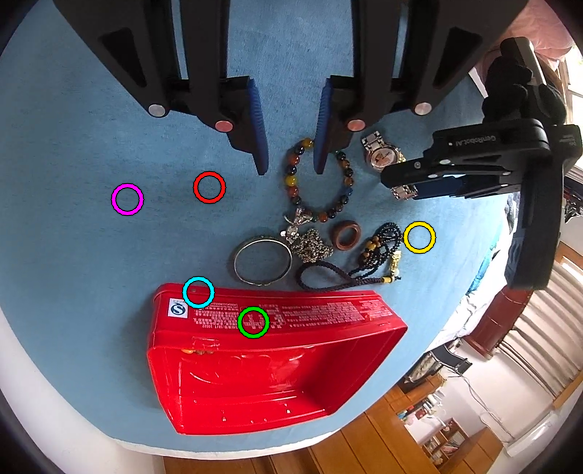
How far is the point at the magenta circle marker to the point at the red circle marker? 6.1 cm
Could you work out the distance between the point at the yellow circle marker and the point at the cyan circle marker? 24.1 cm
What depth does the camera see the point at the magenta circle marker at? 12.1 cm
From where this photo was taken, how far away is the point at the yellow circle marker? 23.6 cm
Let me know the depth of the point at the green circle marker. 14.9 cm
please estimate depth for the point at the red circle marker 14.0 cm
